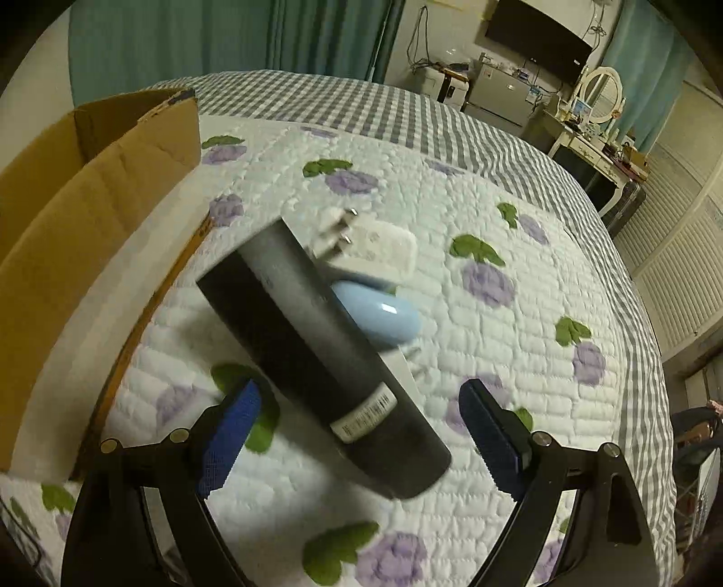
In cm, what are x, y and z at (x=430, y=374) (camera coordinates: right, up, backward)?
(4.1, -4.1, -15.6)

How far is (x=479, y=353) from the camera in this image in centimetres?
16.6

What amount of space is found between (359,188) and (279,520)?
23.9 cm

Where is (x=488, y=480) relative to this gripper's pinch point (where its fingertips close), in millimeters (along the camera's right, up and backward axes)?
(76, -71, -2)

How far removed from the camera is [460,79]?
3.673ft

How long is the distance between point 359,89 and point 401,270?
408mm

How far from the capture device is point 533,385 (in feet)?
0.533

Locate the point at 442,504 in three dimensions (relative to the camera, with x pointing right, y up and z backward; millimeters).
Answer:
(45, -111, -121)

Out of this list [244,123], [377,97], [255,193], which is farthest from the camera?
[377,97]

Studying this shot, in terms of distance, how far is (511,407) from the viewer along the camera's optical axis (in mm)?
155

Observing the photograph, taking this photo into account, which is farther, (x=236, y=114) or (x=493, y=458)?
(x=236, y=114)

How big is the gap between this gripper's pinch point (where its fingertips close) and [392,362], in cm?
1.6

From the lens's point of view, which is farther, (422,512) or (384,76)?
(384,76)

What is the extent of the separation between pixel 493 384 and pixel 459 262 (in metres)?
0.091

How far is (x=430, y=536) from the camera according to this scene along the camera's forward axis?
110 mm

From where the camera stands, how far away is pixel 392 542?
105 millimetres

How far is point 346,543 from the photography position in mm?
102

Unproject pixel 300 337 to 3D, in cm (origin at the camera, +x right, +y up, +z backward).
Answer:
(-2.0, -1.1, -9.3)

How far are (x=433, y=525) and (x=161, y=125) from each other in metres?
0.249

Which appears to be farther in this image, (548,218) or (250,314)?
(548,218)

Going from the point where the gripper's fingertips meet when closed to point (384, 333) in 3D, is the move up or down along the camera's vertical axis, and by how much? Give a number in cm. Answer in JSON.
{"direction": "up", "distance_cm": 2.4}

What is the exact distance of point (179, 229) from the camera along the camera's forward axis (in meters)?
0.139

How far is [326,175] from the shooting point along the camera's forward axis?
0.741ft

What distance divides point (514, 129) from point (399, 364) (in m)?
1.901

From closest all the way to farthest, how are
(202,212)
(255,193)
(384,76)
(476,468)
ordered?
(476,468) → (202,212) → (255,193) → (384,76)

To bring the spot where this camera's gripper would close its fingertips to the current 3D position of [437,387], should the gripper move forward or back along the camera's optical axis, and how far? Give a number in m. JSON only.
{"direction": "forward", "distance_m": 0.025}

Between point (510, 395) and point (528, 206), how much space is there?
24.0 cm
